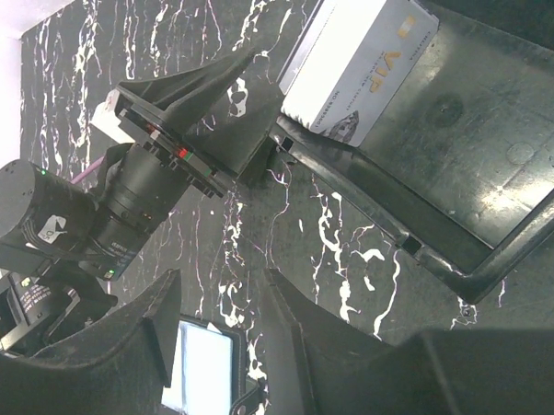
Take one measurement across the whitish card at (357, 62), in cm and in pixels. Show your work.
Actual size ≈ 6.9 cm
Edges: (308, 28), (397, 89)
Apparent size = √((397 - 308)² + (89 - 28)²) = 108 px
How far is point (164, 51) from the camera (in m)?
0.438
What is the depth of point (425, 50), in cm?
24.5
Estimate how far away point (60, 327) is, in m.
0.298
